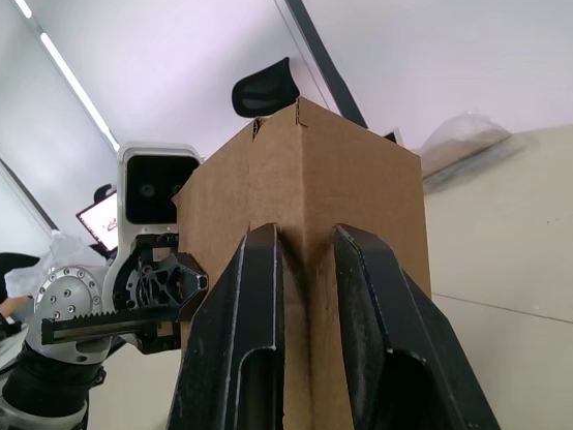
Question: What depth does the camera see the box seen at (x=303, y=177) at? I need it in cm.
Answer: 10 cm

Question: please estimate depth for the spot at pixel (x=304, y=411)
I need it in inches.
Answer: 4 in

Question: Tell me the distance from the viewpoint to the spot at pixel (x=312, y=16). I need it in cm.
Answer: 118 cm

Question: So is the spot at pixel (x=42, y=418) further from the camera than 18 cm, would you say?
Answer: yes

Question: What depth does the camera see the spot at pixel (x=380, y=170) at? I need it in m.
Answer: 0.13 m

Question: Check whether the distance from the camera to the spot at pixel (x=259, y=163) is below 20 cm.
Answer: yes

